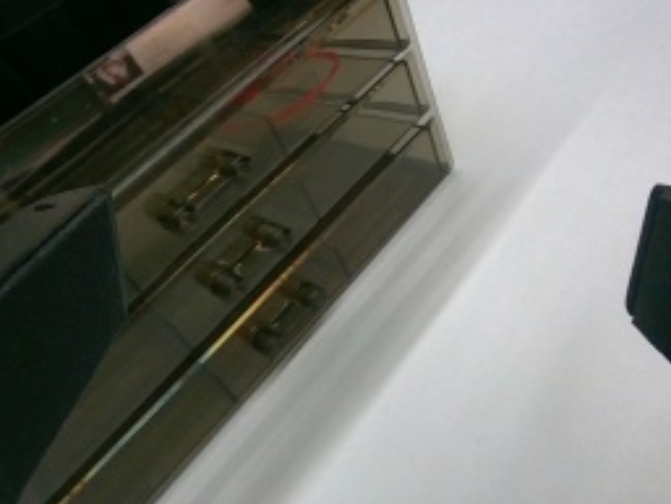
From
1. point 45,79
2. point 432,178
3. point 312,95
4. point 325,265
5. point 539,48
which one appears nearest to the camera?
point 312,95

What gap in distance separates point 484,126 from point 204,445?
210 mm

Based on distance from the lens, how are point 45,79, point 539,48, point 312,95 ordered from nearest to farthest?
point 312,95 → point 539,48 → point 45,79

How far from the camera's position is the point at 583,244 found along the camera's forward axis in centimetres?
22.6

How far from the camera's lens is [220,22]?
0.969 ft

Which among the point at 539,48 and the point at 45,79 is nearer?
the point at 539,48

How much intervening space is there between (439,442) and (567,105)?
0.625 ft

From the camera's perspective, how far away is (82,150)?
0.27m

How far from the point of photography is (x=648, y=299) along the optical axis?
0.302 ft

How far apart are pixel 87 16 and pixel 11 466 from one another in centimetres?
190.8

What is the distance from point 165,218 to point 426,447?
0.12 m

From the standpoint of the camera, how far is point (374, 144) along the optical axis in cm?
24.1

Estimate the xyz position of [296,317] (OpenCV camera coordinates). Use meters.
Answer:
(-0.016, 0.027, 0.237)

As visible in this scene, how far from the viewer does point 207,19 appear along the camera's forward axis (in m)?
0.30

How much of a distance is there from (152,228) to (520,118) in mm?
204

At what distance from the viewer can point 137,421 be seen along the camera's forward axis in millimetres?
199

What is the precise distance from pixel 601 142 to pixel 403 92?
98 mm

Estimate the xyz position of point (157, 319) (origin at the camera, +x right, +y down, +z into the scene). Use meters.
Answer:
(-0.060, 0.023, 0.193)

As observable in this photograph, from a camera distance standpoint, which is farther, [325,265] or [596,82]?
[596,82]

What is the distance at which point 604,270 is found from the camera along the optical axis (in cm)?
21.4

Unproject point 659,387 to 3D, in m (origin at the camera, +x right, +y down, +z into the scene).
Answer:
(0.101, 0.042, 0.177)

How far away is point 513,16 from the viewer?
0.38 meters
